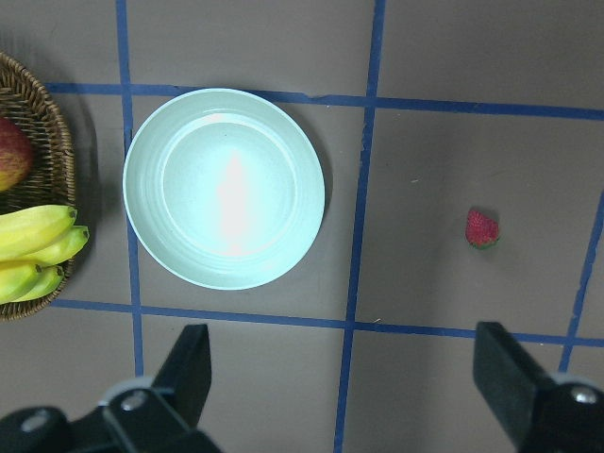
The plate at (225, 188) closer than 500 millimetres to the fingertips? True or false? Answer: true
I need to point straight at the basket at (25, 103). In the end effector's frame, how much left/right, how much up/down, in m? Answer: You'd move 0.297 metres to the left and 0.099 metres up.
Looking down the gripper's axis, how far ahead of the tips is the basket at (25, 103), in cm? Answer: 29.2 centimetres or so.
